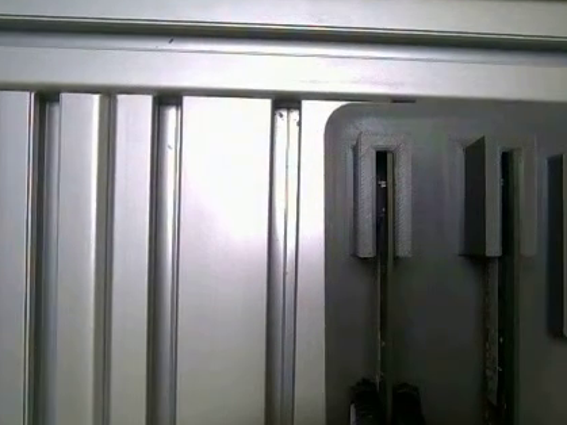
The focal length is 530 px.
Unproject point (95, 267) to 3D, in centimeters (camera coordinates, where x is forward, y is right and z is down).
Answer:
(18.3, -6.2, 1.9)

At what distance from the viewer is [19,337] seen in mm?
183

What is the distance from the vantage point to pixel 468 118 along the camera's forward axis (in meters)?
0.169

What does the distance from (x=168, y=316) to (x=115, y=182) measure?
4.8 cm

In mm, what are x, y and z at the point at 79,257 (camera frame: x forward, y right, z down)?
(184, -67, 15)

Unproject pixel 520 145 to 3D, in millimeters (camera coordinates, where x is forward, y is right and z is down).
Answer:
(146, 67, -19)

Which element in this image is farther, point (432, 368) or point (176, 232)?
point (176, 232)

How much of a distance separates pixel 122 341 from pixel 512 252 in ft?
0.418

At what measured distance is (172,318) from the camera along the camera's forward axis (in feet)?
0.598

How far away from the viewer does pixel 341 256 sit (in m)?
0.167

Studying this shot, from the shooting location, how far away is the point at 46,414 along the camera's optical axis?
18.1 centimetres

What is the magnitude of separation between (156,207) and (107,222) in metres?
0.017

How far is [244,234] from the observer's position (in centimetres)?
18.1

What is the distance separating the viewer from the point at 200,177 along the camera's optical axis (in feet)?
0.600

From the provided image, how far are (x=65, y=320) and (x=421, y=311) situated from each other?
11.7 cm

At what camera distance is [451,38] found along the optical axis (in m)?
0.179

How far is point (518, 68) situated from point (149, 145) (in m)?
0.127

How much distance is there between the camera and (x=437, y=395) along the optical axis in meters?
0.162

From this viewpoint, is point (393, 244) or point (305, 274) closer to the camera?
point (393, 244)

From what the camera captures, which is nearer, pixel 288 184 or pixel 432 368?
pixel 432 368

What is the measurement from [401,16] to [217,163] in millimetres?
79
